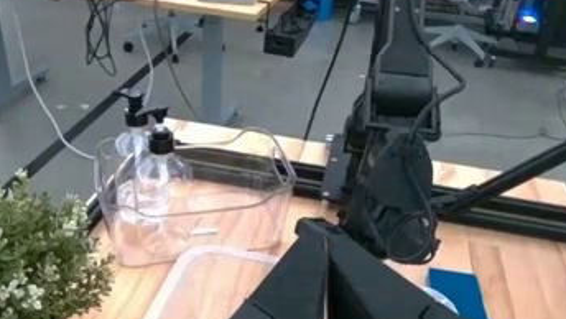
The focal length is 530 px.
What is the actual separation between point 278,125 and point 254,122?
13.4cm

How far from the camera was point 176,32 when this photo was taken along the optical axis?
3.678 m

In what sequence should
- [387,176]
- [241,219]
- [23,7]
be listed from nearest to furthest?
1. [387,176]
2. [241,219]
3. [23,7]

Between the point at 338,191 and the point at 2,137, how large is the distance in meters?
2.257

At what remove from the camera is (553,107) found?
3.317 meters

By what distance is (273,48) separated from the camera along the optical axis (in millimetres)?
2116

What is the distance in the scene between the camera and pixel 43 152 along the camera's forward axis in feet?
8.124

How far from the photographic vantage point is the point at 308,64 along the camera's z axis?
3.627m

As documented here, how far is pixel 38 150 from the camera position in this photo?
2.486m

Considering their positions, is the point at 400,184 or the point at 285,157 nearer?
the point at 400,184

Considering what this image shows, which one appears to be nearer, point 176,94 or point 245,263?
point 245,263

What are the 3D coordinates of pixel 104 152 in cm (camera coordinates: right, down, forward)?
(-24.7, -1.0, 73.2)

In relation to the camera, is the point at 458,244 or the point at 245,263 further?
the point at 458,244

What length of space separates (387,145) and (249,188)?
1.221ft

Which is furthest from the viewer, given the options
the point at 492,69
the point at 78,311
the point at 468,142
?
the point at 492,69

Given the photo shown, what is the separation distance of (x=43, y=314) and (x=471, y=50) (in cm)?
398.3

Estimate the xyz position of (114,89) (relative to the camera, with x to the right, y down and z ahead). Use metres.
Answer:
(-0.978, -0.404, 3.078)

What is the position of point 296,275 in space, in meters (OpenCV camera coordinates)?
(0.002, 0.018, 0.084)

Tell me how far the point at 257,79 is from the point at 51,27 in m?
1.648

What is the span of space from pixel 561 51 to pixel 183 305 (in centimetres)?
390.3

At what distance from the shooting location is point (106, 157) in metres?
0.727

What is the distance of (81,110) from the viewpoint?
2837mm

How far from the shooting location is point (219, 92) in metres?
2.727
